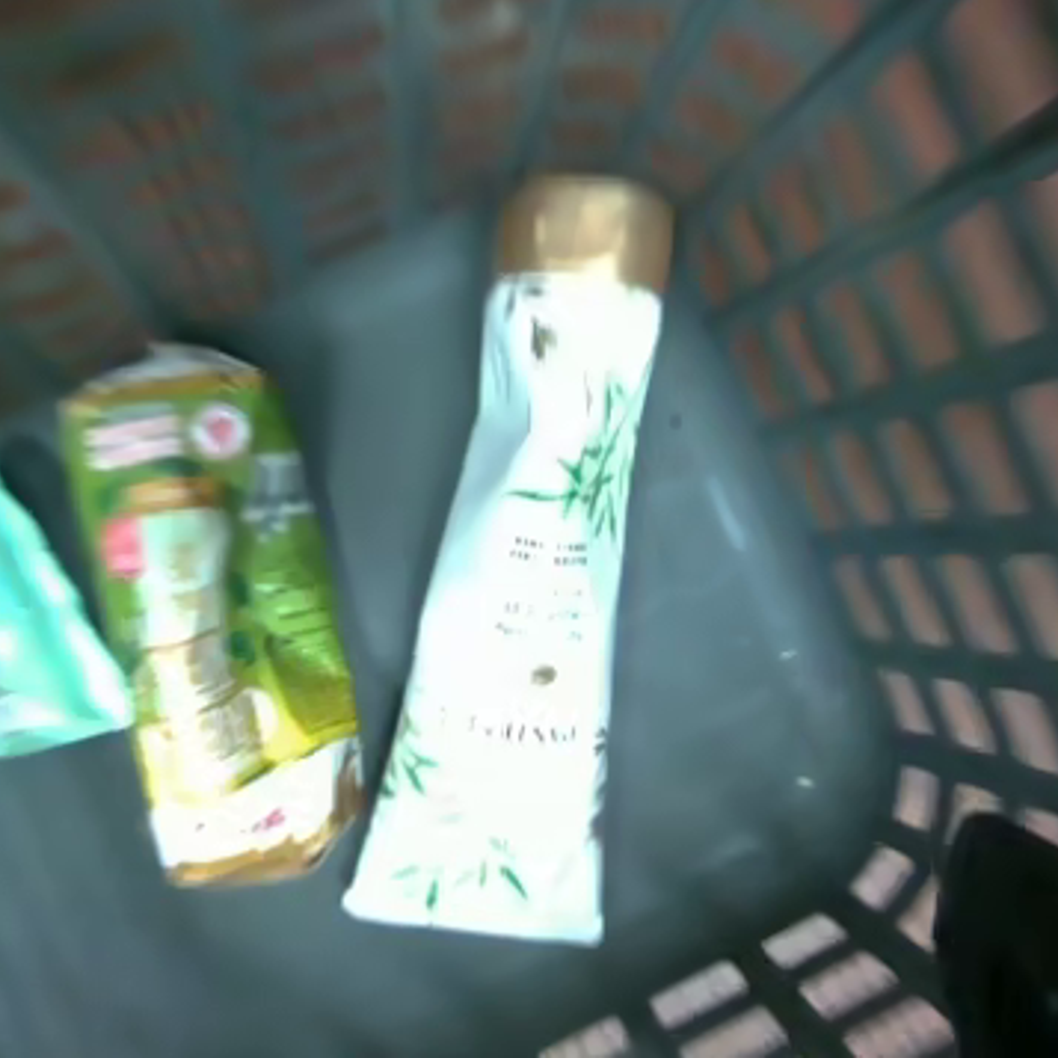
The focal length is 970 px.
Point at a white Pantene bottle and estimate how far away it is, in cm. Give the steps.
Pixel: (478, 863)
Edge pixels: (471, 929), (549, 180)
Apparent size = √((549 - 471)² + (929 - 180)²) = 753 px
Actual size ≈ 21.3 cm
Depth = focal length · actual size / apparent size = 970 · 21.3 / 753 = 27.4 cm
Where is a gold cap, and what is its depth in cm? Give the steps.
Pixel: (582, 223)
Edge pixels: (500, 217), (671, 240)
Apparent size = √((671 - 500)² + (240 - 217)²) = 173 px
Actual size ≈ 4.7 cm
Depth = focal length · actual size / apparent size = 970 · 4.7 / 173 = 26.4 cm
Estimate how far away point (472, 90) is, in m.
0.214
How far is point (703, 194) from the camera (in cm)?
26.0
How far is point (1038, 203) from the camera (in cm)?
16.5
